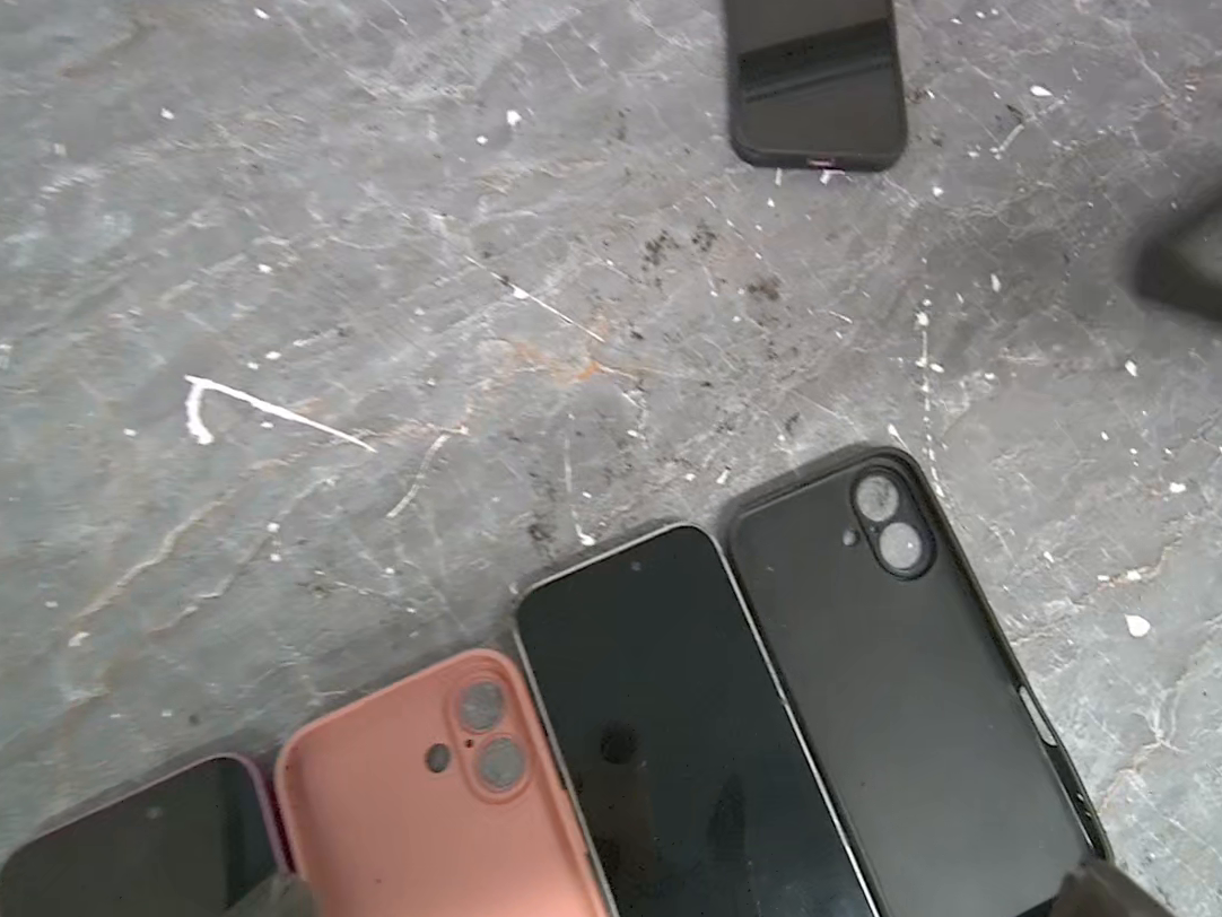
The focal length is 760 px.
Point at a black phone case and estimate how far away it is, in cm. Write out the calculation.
Location: (958, 794)
Edges: (814, 759), (1019, 666)
Size in pixels = √((1019 − 814)² + (759 − 666)²) = 225 px
Physical size ≈ 7.7 cm
Depth = focal length × physical size / size in pixels = 760 × 7.7 / 225 = 26.0 cm
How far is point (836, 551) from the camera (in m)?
0.267
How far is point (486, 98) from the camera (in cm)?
31.4
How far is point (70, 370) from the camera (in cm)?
26.2
